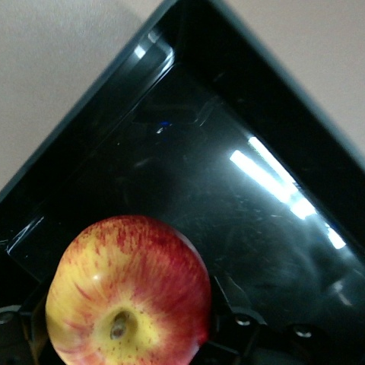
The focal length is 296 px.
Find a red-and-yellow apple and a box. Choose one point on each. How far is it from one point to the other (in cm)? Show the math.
Red-and-yellow apple: at (127, 300), depth ≈ 11.1 cm
Box: at (246, 190), depth ≈ 23.2 cm
Gap across the image ≈ 9.3 cm
Depth gap = 23.2 - 11.1 = 12.1 cm
Total distance = √(gap across the image² + depth gap²) = √(9.3² + 12.1²) = 15.3 cm
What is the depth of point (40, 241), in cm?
25.4
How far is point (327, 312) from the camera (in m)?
0.252
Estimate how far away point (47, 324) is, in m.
0.119
